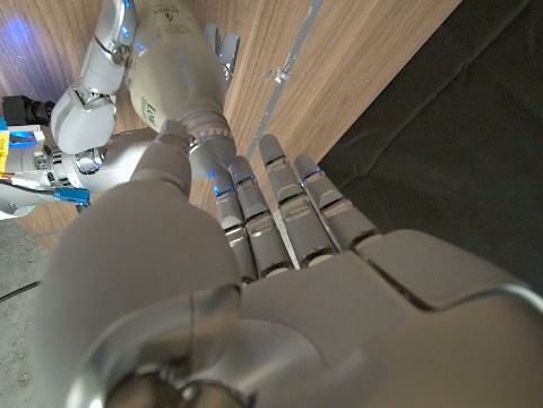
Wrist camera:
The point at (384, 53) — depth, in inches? The depth is 17.9 in.
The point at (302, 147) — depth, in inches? The depth is 25.0 in.
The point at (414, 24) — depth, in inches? The depth is 16.7 in.
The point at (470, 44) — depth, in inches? The depth is 16.7 in.
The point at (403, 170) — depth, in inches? The depth is 22.0 in.
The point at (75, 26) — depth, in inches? The depth is 9.4 in.
